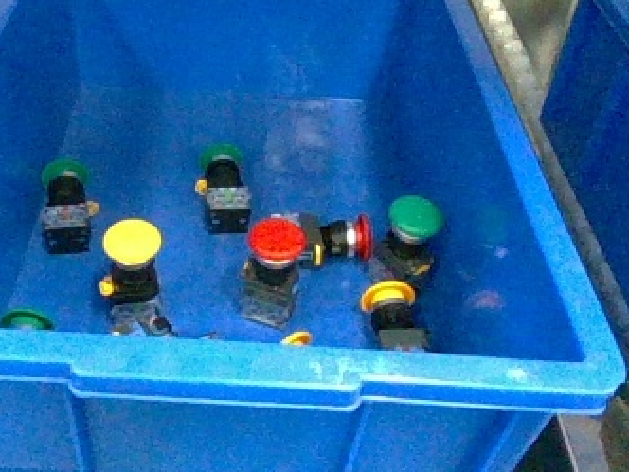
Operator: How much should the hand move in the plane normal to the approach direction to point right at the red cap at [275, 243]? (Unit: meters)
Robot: Right 0.030 m, then down 0.202 m
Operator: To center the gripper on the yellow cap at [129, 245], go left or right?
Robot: Left
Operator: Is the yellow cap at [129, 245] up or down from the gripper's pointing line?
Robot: Down
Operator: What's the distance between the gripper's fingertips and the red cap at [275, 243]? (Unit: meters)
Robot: 0.415 m
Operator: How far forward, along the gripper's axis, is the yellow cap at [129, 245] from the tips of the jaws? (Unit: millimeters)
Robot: 363 mm
